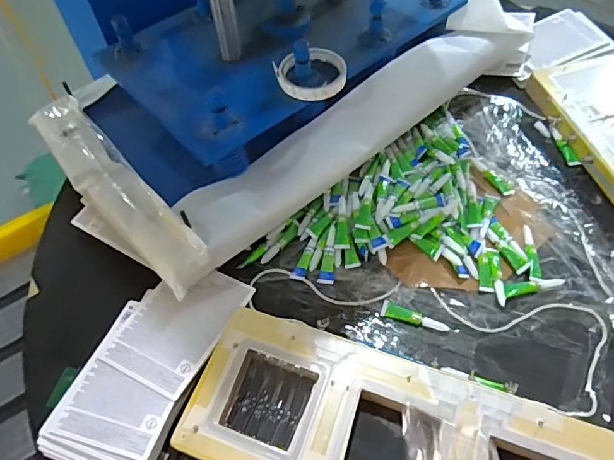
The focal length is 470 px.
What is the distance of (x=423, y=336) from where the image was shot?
1.889ft

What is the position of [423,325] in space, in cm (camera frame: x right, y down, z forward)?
(14.2, 11.7, 57.8)

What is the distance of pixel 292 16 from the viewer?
683mm

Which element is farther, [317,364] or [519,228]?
[519,228]

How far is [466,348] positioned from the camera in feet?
1.852

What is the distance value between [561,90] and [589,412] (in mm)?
494

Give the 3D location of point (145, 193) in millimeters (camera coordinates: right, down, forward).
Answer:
(-204, -46, 596)

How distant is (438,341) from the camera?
57.2cm

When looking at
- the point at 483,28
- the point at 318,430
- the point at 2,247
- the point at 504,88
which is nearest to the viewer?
the point at 318,430

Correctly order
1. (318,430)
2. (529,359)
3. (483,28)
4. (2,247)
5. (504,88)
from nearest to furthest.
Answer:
(318,430), (529,359), (483,28), (504,88), (2,247)

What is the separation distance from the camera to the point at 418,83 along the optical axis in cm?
69.2

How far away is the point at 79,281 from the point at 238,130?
30.3cm

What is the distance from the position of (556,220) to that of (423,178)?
0.193 m

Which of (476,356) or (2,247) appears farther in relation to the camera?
(2,247)

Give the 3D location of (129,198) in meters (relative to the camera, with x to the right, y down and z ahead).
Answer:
(-0.226, -0.041, 0.603)

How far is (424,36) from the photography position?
0.703m

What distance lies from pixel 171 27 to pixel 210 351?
0.488m

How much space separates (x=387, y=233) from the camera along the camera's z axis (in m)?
0.632

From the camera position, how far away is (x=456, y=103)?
0.797 m

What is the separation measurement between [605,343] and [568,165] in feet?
0.921

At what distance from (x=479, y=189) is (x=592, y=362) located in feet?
0.854

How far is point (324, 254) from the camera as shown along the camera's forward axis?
2.081ft

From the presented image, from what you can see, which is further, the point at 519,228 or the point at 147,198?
the point at 519,228
